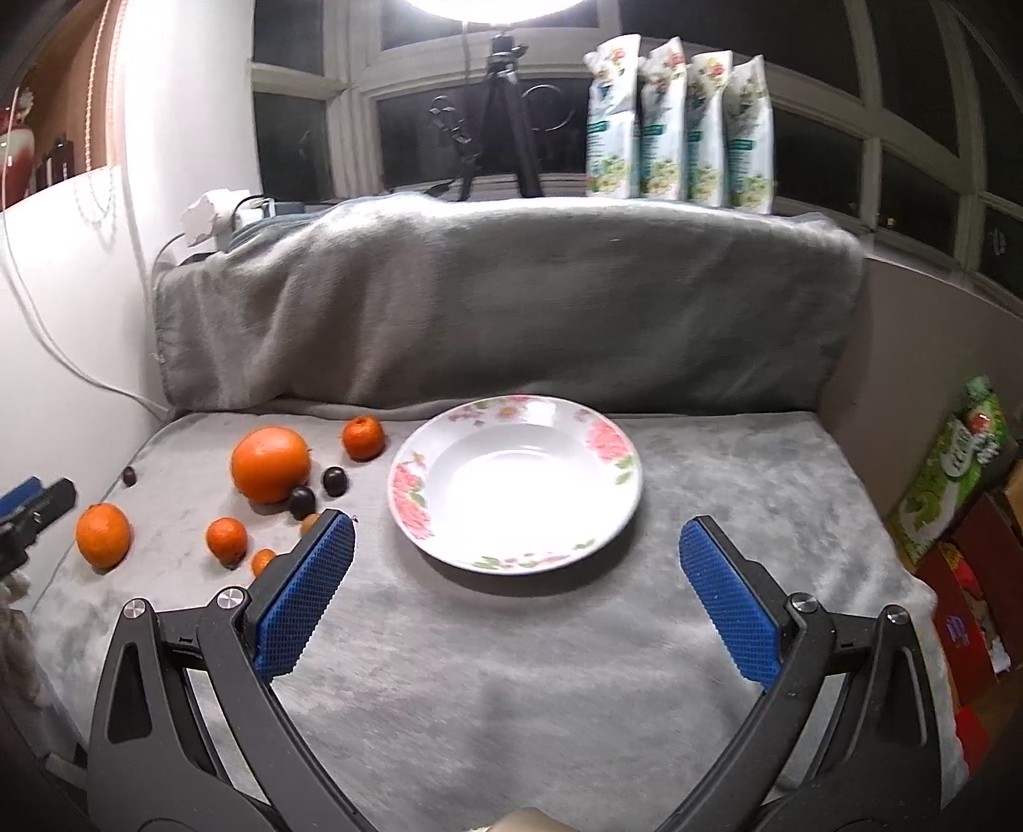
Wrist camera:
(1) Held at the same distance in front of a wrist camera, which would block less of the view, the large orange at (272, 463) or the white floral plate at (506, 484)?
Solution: the large orange
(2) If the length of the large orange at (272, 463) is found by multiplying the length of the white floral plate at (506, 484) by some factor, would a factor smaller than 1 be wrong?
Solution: no
